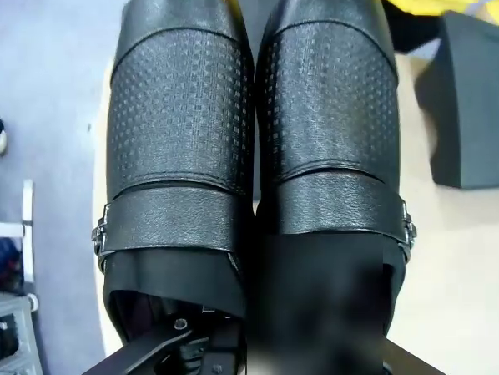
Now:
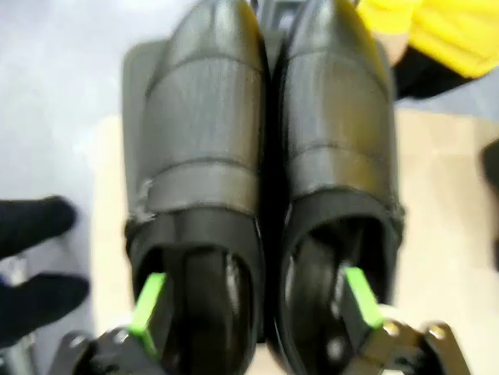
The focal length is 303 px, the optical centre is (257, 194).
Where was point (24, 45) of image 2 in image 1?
[28, 31]
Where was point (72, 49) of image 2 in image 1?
[73, 32]
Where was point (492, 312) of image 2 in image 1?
[436, 224]
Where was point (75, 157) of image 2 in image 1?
[77, 129]
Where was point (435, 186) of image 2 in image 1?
hidden
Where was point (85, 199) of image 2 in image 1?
[87, 166]
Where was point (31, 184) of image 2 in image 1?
[36, 156]
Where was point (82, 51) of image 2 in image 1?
[83, 33]
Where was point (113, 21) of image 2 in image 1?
[112, 5]
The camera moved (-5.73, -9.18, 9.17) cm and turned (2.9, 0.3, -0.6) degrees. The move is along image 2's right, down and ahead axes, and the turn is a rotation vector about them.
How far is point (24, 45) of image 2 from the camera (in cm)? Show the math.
In image 1: (28, 31)
Lens distortion: too large to triangulate
Depth by eye ≈ 122.8 cm
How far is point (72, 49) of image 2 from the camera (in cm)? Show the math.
In image 1: (73, 32)
Lens distortion: too large to triangulate
Depth by eye ≈ 122.0 cm
